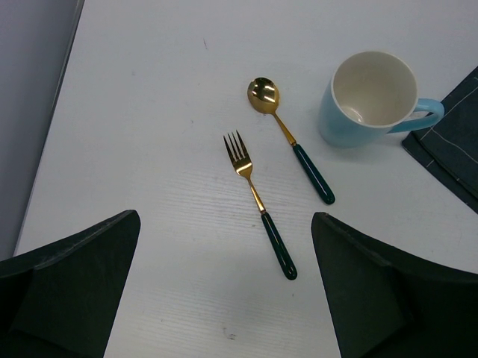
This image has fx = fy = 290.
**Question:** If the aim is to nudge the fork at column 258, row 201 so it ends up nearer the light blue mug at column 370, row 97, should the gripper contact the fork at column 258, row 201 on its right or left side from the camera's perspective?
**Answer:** Left.

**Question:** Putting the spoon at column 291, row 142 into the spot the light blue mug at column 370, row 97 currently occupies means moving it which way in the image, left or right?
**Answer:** Right.

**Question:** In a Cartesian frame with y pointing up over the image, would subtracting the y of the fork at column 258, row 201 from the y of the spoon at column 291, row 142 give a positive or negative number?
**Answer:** Positive.

